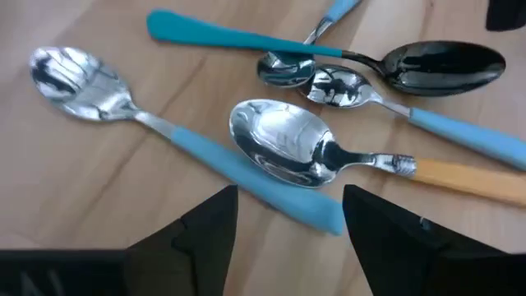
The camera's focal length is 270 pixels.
Input: If you flipped this picture across its vertical axis, on which side of the blue-handled spoon seen at column 164, row 131 would the black-headed spoon seen at column 445, row 63 be: left or right? Answer in JSON.
Output: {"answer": "left"}
Input: If the black-headed spoon seen at column 445, row 63 and the blue-handled spoon seen at column 164, row 131 were swept leftward together in the camera's view, which of the black-headed spoon seen at column 445, row 63 or the blue-handled spoon seen at column 164, row 131 would be at the back, liable to be bumped from behind? Answer in JSON.
Output: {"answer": "the black-headed spoon"}
